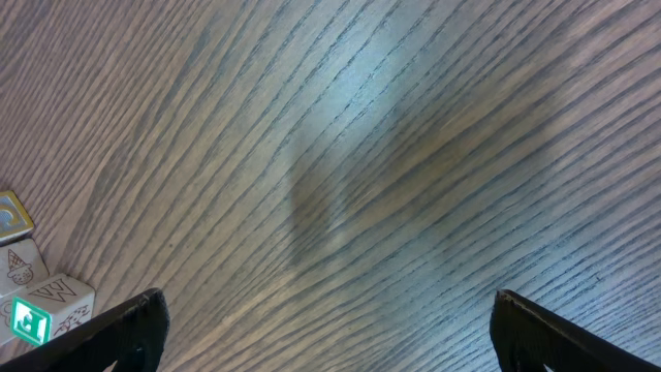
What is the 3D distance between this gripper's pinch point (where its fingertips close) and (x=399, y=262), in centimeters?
9.0

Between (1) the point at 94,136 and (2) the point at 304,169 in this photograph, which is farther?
(1) the point at 94,136

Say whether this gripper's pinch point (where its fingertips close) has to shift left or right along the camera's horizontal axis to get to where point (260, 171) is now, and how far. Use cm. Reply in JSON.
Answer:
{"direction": "left", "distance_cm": 3.6}

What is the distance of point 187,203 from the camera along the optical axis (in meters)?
0.198

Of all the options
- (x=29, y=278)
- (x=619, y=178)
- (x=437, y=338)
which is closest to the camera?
(x=619, y=178)

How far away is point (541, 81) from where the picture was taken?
0.143 meters

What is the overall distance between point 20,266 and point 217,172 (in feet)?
0.531

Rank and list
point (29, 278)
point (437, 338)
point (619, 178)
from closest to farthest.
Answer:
point (619, 178)
point (437, 338)
point (29, 278)

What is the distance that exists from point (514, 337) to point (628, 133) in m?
0.115

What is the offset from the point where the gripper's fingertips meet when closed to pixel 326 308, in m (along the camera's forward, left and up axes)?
(0.097, 0.000, -0.036)

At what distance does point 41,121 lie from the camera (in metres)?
0.211

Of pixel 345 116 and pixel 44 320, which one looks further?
pixel 44 320

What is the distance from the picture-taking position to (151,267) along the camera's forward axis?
215 millimetres

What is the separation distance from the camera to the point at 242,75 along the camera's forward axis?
17.4 cm

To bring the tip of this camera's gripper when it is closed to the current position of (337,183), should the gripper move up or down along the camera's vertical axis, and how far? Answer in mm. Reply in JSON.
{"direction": "up", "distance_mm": 35}

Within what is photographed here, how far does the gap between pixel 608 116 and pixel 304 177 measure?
13.9 cm

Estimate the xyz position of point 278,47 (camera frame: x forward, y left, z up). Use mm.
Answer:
(166, 24, 68)

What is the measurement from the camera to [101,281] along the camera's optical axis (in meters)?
0.228

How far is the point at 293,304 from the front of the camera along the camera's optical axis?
196 millimetres

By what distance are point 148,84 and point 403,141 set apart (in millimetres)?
144

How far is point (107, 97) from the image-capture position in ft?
0.642

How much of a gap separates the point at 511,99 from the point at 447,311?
0.360ft

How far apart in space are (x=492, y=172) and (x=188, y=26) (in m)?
0.170

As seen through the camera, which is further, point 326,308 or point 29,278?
point 29,278

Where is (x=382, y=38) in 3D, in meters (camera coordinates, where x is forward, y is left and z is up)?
(0.154, -0.025, 0.067)

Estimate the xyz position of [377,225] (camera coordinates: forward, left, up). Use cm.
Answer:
(17.4, -2.6, -2.1)

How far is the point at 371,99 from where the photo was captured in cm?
16.1
